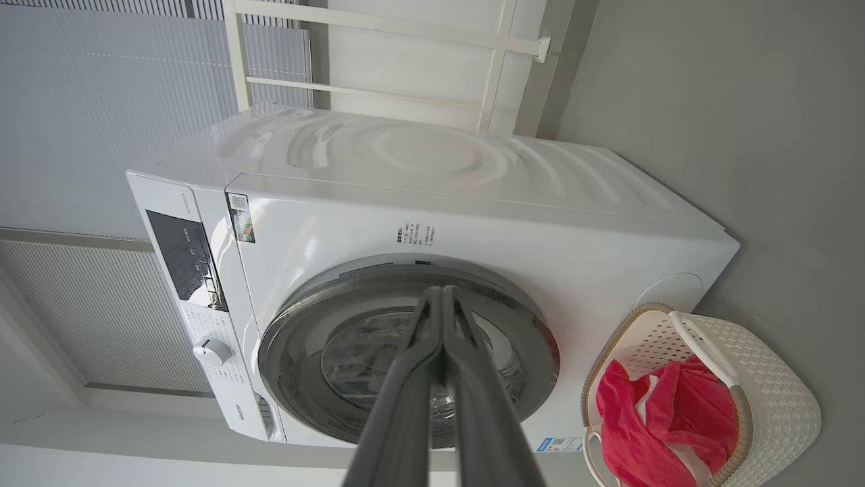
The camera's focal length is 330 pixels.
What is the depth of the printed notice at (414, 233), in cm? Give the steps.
Physical span ≈ 5.2 cm
Edges: (396, 232), (435, 235)
Span in pixels = √((435 - 396)² + (235 - 232)²) = 39 px
Depth = focal length × physical span / span in pixels = 330 × 5.2 / 39 = 44.0 cm
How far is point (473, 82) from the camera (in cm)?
127.9
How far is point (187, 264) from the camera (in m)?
0.462
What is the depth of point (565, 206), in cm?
46.0
